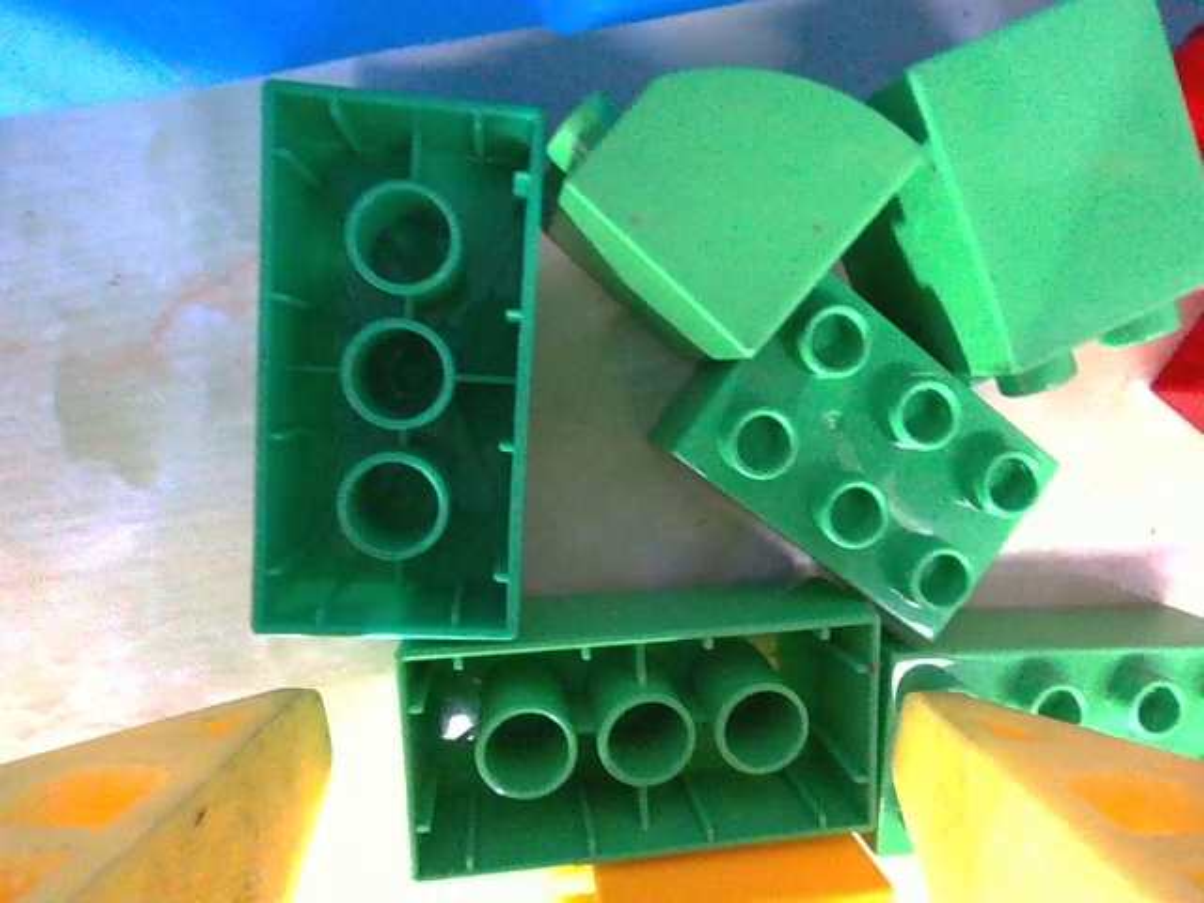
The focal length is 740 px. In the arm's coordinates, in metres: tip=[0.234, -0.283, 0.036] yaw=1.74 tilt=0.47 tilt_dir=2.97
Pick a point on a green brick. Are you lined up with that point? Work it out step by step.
Green brick: pixel (670, 719)
Where the gripper would land: (605, 668)
Error right in the picture ~ 0.010 m
Error up in the picture ~ -0.009 m
Picture right, in the arm's axes = (cos(yaw), sin(yaw)) = (cos(1.74), sin(1.74)) = (-0.168, 0.986)
Picture up, in the arm's axes = (-sin(yaw), cos(yaw)) = (-0.986, -0.168)
Move = error right * picture right + error up * picture up = 0.010 * (-0.168, 0.986) + (-0.009) * (-0.986, -0.168) = (0.007, 0.011) m
New position = tip + move = (0.234, -0.283) + (0.007, 0.011) = (0.241, -0.272) m
Distance to move = sqrt(0.007**2 + 0.011**2) = 0.013 m
Lined up (within 0.02 m)? 0.013 < 0.02, so yes
